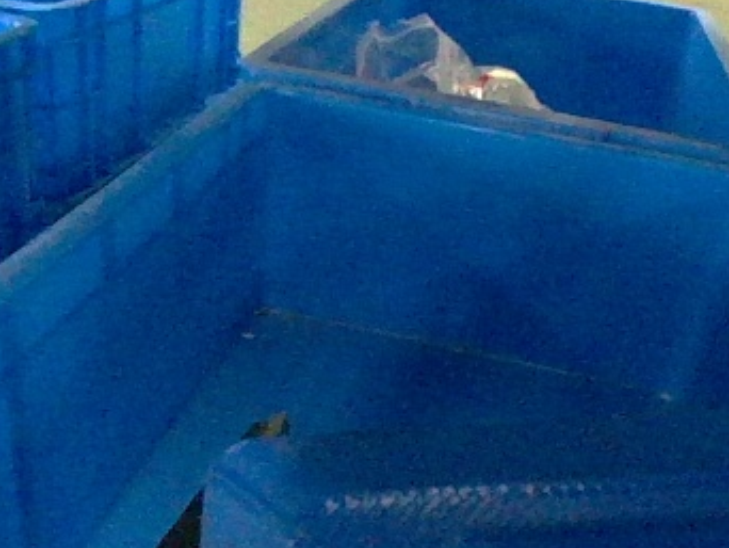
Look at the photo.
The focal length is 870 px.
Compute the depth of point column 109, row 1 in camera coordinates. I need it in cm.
70 centimetres.
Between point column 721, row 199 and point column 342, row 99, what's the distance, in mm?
228 millimetres.
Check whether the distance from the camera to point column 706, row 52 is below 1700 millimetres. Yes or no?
Yes.
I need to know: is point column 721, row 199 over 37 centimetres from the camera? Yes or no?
Yes.
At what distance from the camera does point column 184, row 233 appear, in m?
0.44 metres.
